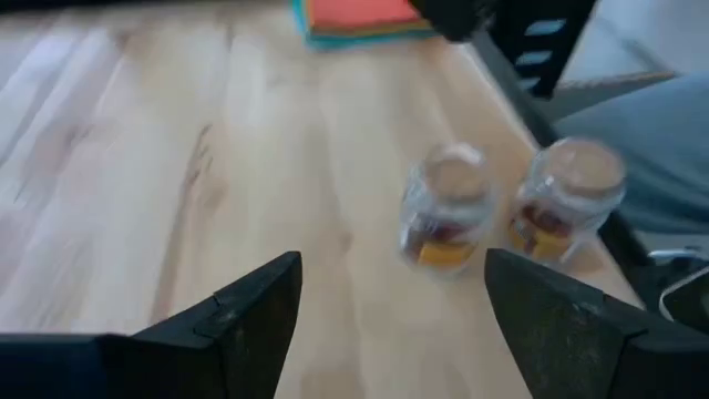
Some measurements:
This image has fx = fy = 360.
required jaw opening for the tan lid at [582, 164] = 3.2 centimeters
